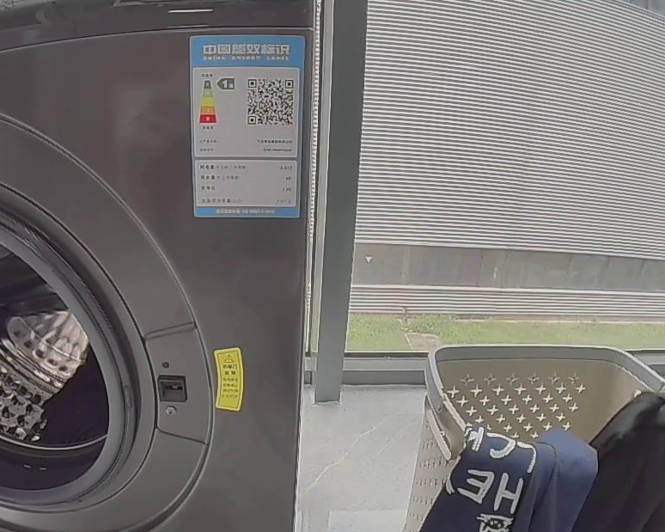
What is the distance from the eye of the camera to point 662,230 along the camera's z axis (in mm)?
1238

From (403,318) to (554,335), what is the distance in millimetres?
504

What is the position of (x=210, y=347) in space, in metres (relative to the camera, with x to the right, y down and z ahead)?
(-0.087, 0.057, 0.305)

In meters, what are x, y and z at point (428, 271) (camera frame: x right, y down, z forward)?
(0.253, 0.011, 1.183)

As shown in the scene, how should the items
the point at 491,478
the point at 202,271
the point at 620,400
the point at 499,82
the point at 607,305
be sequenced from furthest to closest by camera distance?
the point at 607,305 > the point at 499,82 > the point at 620,400 > the point at 491,478 > the point at 202,271

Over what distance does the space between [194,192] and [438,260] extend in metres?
0.98

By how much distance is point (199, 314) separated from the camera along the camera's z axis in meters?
0.30

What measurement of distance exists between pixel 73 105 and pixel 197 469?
0.30 m

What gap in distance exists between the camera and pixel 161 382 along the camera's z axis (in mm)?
318

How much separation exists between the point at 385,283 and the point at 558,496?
79.9 cm

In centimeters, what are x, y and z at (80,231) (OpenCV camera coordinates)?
(-17.1, -2.7, 27.8)

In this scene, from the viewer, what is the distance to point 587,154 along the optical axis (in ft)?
3.70

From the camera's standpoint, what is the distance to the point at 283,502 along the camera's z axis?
36.3 centimetres

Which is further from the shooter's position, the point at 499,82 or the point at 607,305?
the point at 607,305

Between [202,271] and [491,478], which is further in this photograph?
[491,478]

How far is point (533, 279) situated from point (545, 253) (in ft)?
0.26

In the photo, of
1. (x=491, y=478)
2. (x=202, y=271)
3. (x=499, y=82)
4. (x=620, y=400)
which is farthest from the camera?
(x=499, y=82)

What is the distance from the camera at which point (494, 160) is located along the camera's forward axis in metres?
1.10

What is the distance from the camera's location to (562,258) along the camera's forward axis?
1.22m

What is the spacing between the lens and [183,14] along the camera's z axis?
235 millimetres

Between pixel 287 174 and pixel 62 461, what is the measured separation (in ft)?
1.30

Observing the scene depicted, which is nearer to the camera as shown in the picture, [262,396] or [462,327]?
[262,396]

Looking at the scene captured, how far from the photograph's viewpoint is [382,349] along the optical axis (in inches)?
48.92
